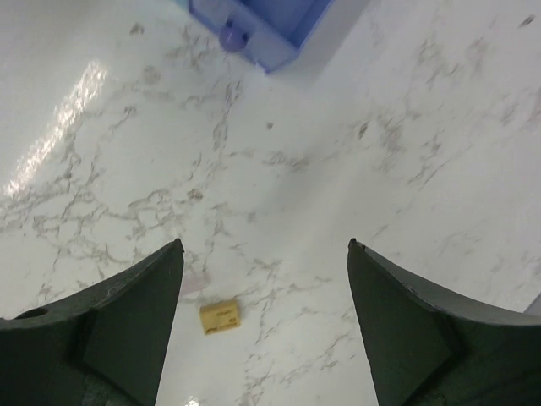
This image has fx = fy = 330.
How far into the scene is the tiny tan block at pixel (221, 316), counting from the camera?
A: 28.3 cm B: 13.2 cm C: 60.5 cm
A
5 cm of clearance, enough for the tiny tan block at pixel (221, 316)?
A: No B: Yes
B
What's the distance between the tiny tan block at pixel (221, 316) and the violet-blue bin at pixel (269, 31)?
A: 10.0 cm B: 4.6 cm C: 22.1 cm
C
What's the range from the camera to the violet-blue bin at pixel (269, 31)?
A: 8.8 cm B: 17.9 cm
B
